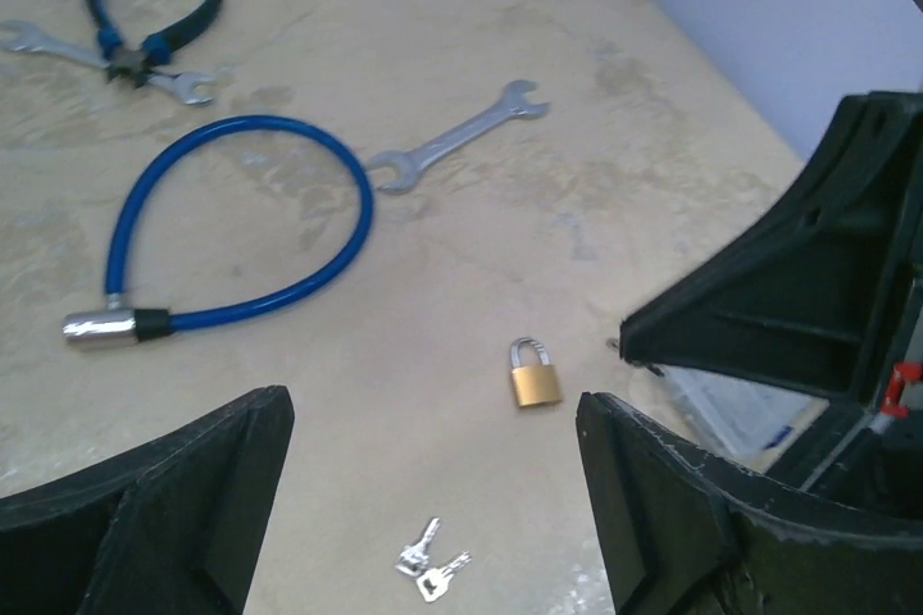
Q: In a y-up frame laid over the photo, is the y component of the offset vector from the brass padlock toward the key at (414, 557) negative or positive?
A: Negative
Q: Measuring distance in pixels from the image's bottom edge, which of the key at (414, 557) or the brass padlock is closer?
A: The key
